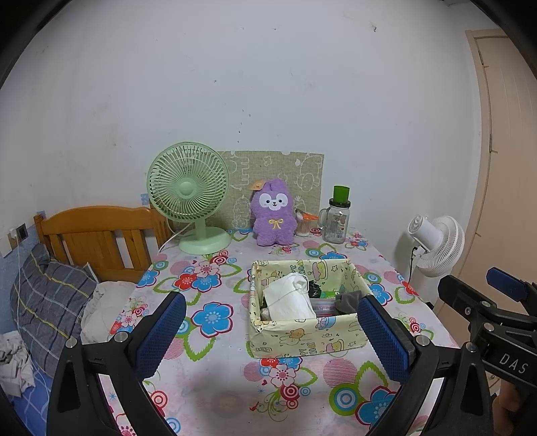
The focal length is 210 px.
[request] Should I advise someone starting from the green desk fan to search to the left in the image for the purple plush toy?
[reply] no
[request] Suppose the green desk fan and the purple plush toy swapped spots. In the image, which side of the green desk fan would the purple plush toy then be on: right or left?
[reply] left
